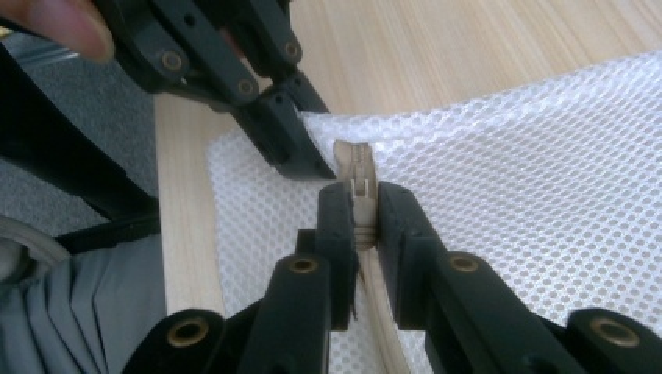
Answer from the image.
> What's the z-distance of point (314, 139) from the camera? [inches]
About 4.6 in from the camera.
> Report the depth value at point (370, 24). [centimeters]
The camera is 19.0 cm from point (370, 24).
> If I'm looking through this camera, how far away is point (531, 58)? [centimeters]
Somewhere near 17.2 cm.
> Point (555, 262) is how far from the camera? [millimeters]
That's 137 mm.
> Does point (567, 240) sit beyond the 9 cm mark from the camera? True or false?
True.
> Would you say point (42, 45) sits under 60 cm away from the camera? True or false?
False.
